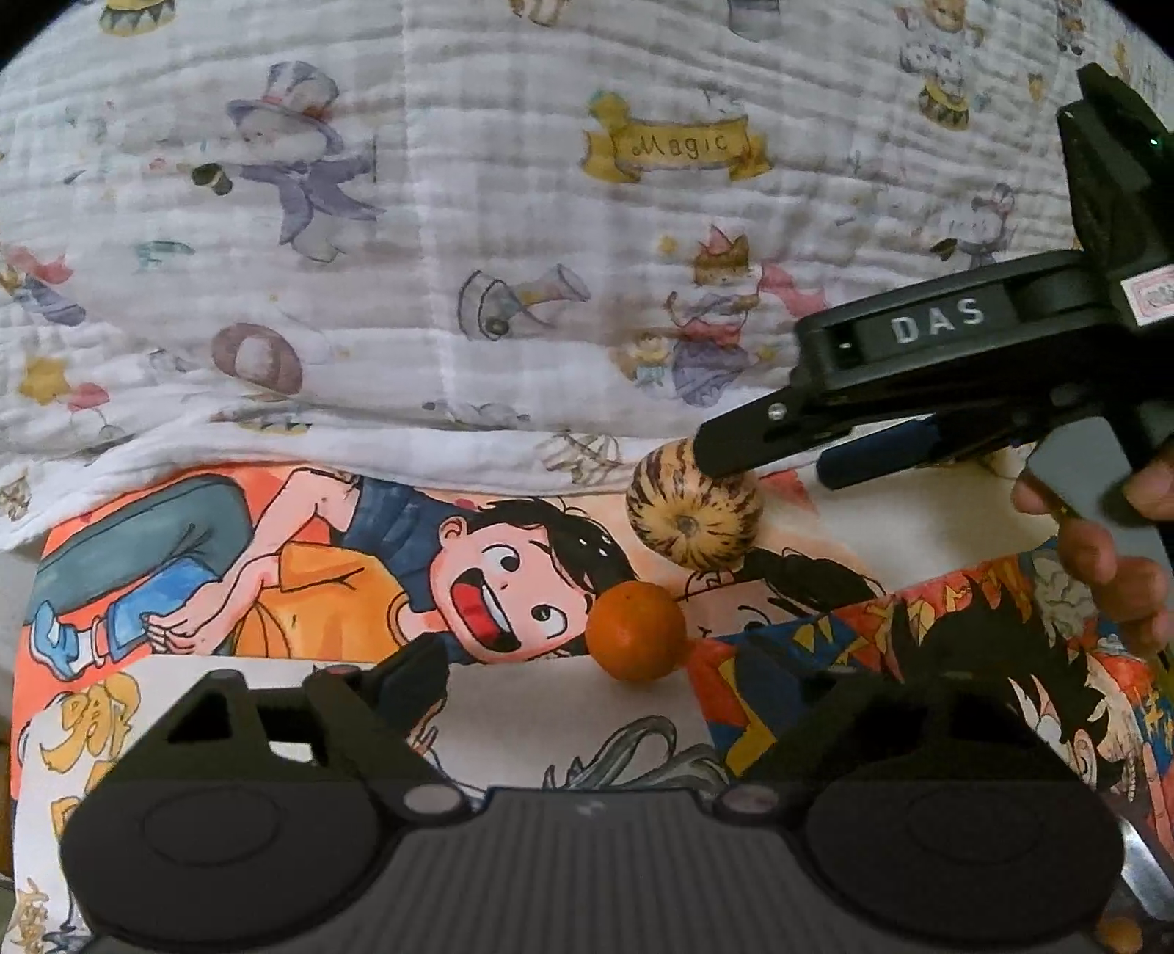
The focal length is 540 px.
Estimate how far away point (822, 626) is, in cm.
20.2
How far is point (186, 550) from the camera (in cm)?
16.7
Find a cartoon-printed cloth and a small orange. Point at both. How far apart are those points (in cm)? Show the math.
Cartoon-printed cloth: at (503, 243), depth ≈ 16.6 cm
Small orange: at (637, 637), depth ≈ 16.8 cm
Gap across the image ≈ 13.7 cm
Depth gap = 16.8 − 16.6 = 0.2 cm
Straight-line distance = √(gap across the image² + depth gap²) = √(13.7² + 0.2²) = 13.7 cm
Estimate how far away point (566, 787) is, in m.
0.147
